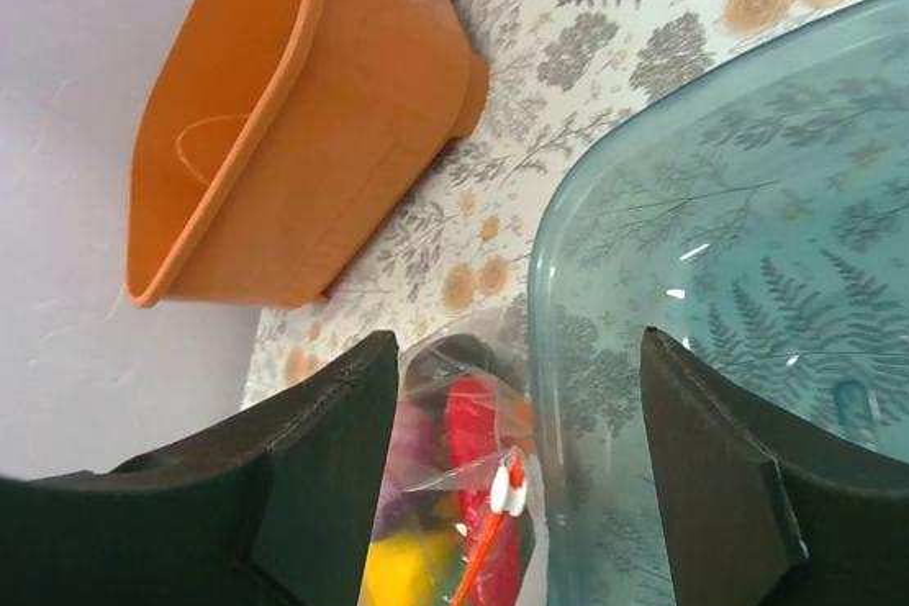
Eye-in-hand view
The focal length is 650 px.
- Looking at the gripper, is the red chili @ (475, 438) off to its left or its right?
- left
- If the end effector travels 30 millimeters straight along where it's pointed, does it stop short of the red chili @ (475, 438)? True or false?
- true
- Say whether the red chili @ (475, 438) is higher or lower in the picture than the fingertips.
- lower
